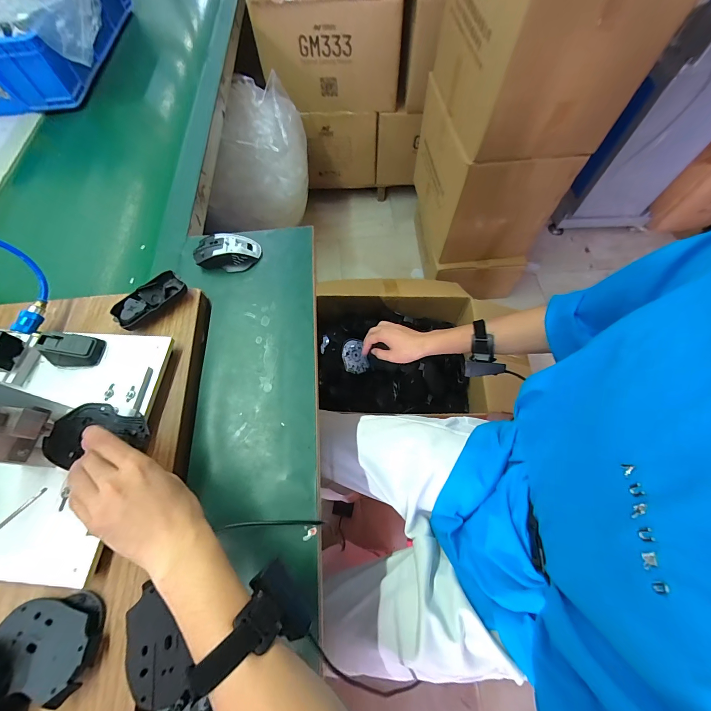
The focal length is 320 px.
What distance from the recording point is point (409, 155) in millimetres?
1499

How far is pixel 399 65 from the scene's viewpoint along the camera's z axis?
4.301 ft

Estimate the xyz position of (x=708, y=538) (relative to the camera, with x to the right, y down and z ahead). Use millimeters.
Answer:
(209, 108, 188)

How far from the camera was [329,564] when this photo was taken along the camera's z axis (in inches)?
31.22

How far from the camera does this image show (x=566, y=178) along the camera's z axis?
1021 mm

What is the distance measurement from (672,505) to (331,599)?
49.6cm

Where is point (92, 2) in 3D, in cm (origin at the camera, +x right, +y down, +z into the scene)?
(-61.8, -82.9, 74.5)

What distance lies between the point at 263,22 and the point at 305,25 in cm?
13.3

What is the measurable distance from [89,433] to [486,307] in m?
0.989

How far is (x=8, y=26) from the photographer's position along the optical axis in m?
0.676

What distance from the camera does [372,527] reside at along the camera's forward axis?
1048 millimetres

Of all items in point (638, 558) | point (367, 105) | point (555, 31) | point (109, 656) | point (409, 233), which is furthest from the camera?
point (409, 233)

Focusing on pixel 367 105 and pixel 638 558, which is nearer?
pixel 638 558

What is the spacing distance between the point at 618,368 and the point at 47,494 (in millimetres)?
629

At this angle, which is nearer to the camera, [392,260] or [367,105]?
[367,105]

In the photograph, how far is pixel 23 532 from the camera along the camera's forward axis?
36.3 centimetres

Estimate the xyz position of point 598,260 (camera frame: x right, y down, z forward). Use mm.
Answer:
(1286, -505, 1682)

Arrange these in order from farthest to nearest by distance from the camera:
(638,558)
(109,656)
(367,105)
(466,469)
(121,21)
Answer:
(367,105), (121,21), (466,469), (109,656), (638,558)

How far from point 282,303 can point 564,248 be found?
5.663 ft

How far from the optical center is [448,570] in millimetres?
508

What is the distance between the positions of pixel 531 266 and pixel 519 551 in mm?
1494

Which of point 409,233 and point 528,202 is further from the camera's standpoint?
point 409,233

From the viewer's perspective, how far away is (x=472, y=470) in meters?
0.535
